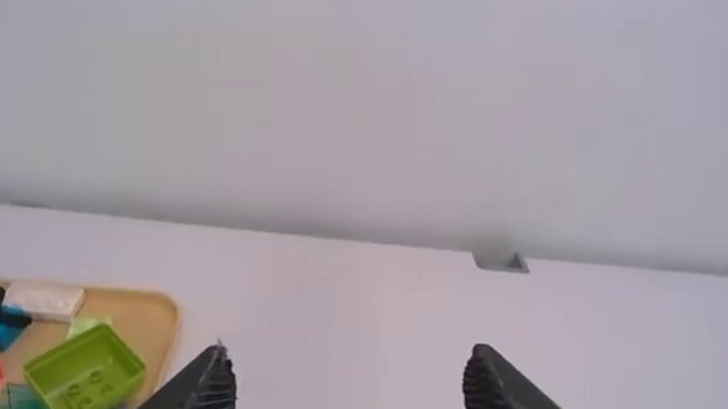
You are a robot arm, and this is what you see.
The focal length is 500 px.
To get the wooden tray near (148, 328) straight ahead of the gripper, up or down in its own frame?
Down.
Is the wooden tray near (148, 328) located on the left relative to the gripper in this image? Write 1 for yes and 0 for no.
1
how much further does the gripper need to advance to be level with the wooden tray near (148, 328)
27.6cm.
